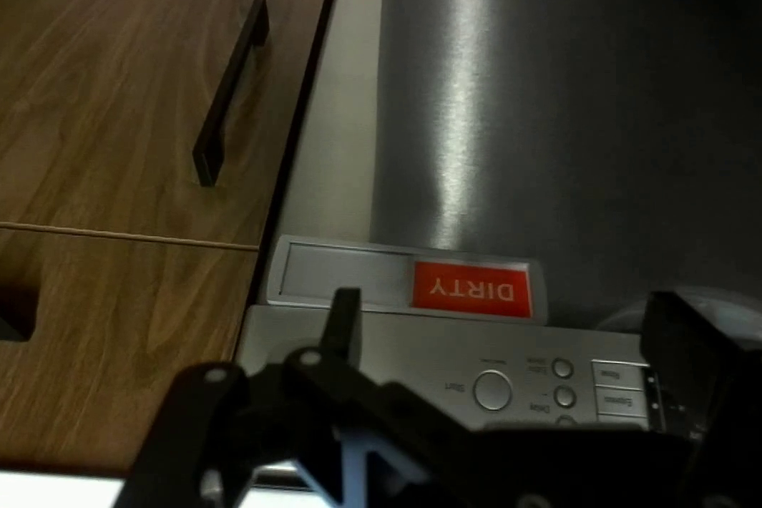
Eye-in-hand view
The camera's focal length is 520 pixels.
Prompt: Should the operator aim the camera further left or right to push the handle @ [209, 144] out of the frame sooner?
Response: right

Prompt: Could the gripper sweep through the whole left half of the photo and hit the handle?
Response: yes

